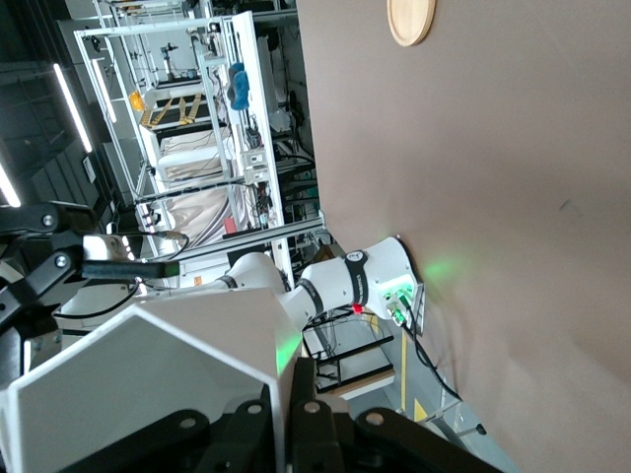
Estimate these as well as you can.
Depth estimate for the spot at pixel (550,304), please. Measure in inches. Leave out the unit. 20.1
Is the distance from the camera to the spot at pixel (454,184) greater than the distance to the spot at pixel (514,77)? Yes
As seen in the photo, which lies farther from the camera: the spot at pixel (32,409) or the spot at pixel (368,236)? spot at pixel (368,236)
